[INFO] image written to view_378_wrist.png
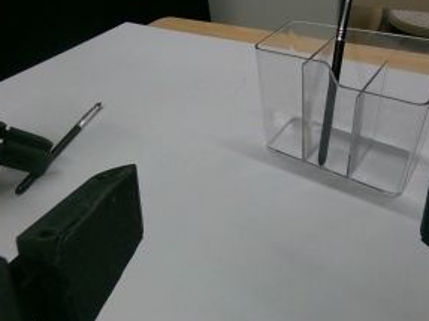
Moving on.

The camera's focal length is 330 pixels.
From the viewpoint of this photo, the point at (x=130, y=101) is 42.3 cm away.
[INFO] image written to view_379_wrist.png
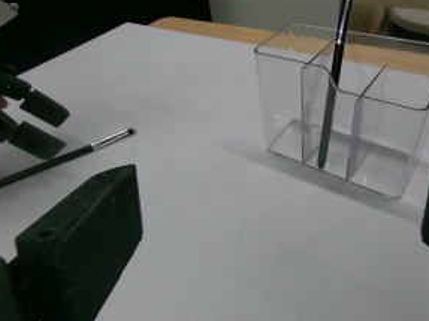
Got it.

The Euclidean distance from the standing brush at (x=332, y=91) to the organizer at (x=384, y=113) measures 3.7 cm.
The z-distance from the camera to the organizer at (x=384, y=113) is 19.5 cm.
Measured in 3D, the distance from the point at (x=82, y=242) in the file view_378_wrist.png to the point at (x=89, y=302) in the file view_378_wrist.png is 1.4 cm.
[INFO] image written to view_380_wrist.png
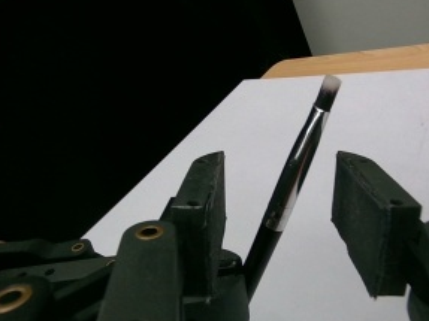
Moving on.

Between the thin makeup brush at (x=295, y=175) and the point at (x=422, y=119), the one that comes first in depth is the thin makeup brush at (x=295, y=175).
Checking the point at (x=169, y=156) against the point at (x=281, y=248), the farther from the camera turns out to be the point at (x=169, y=156).
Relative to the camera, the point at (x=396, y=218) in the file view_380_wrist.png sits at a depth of 6.6 cm.
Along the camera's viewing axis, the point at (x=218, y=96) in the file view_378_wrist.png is 39.4 cm out.
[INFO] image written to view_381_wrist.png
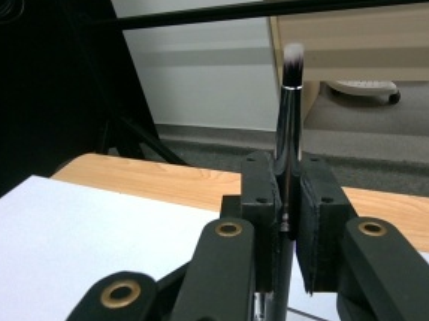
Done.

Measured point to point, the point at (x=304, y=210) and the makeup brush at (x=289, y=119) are 2.5 cm apart.
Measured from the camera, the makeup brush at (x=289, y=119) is 8.9 cm away.
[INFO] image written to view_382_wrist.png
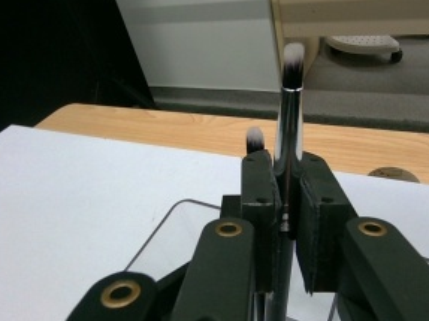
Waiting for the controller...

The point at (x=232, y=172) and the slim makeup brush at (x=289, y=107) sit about 24.1 cm from each other.
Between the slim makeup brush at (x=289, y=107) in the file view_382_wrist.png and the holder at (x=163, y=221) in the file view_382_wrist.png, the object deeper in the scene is the holder.
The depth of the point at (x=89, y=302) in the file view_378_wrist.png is 7.2 cm.
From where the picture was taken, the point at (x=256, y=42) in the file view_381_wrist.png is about 132.6 cm away.
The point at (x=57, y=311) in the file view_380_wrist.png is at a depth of 6.6 cm.
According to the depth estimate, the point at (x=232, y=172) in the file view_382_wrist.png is 32.7 cm from the camera.
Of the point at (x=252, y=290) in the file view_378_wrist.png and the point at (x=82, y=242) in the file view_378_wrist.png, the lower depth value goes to the point at (x=82, y=242) in the file view_378_wrist.png.
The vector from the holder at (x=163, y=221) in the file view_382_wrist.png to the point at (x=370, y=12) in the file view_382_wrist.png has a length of 124.6 cm.
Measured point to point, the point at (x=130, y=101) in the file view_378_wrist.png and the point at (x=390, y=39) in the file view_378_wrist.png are 30.7 cm apart.
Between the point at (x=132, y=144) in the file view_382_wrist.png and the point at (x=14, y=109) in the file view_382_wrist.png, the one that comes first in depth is the point at (x=132, y=144) in the file view_382_wrist.png.
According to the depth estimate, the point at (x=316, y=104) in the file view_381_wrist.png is 179.9 cm from the camera.
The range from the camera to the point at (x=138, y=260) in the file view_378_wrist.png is 24.4 cm.
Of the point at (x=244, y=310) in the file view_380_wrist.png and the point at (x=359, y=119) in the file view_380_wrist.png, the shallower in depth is the point at (x=244, y=310) in the file view_380_wrist.png.
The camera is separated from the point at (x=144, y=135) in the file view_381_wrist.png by 160.3 cm.
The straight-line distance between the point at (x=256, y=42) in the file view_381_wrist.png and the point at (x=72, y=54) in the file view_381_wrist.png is 77.0 cm.
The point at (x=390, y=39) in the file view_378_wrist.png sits 22.7 cm from the camera.
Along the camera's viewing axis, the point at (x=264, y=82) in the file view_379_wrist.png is 25.3 cm out.
